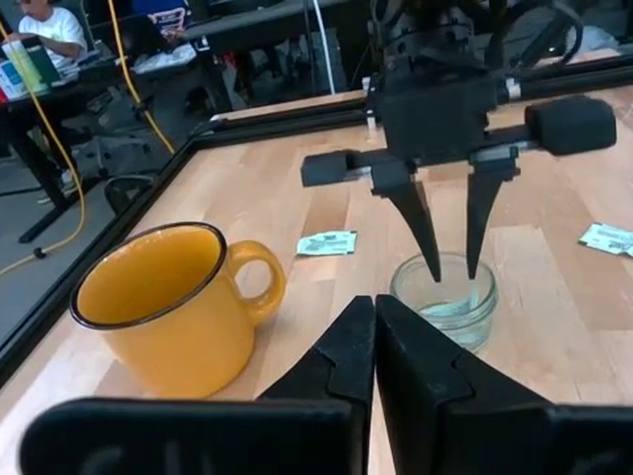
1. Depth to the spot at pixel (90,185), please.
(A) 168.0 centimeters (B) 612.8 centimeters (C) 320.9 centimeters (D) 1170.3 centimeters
(C)
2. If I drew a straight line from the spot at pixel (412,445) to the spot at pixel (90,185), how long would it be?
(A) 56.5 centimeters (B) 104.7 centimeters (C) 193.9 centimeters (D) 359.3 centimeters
(D)
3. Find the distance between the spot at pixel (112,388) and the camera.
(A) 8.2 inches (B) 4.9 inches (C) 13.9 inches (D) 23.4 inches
(C)
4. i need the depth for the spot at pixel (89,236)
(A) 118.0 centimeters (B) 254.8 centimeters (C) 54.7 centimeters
(B)
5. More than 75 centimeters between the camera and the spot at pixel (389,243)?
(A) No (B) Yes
(A)
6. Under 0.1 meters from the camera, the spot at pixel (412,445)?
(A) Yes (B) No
(A)
